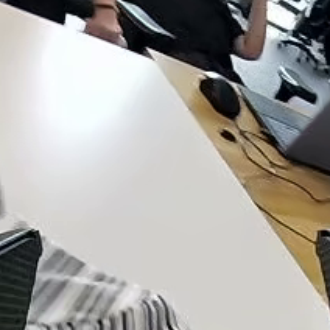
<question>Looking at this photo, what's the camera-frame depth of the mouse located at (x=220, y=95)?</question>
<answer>80.8 cm</answer>
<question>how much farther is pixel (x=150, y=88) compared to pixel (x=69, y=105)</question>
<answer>16.3 cm</answer>
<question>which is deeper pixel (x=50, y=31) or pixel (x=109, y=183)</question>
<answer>pixel (x=50, y=31)</answer>
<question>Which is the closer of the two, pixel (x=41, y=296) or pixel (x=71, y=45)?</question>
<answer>pixel (x=41, y=296)</answer>
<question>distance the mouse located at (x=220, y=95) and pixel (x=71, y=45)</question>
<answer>25.5 cm</answer>
